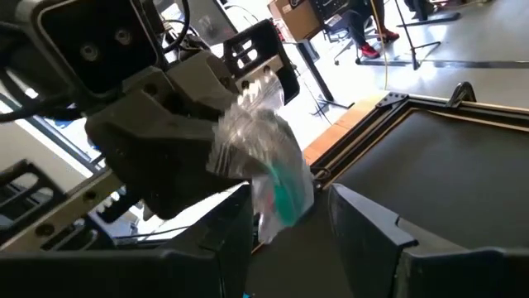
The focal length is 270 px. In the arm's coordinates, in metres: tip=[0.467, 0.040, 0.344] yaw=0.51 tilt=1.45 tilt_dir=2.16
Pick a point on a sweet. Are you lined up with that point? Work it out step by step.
Sweet: at (264, 161)
Going straight down, the gripper lands at: (295, 195)
Error right in the picture ≈ 0.004 m
Error up in the picture ≈ -0.015 m, ignoring height (the point only appears above the landing spot because of the viewpoint)
Picture right, in the arm's axes = (cos(yaw), sin(yaw)) = (cos(0.51), sin(0.51)) = (0.873, 0.488)
Picture up, in the arm's axes = (-sin(yaw), cos(yaw)) = (-0.488, 0.873)
Move = error right * picture right + error up * picture up = 0.004 * (0.873, 0.488) + (-0.015) * (-0.488, 0.873) = (0.011, -0.011) m
New position = tip + move = (0.467, 0.040) + (0.011, -0.011) = (0.478, 0.029) m
Distance to move = sqrt(0.011^2 + (-0.011)^2) = 0.016 m
Lined up (within 0.02 m)? 0.016 < 0.02, so yes
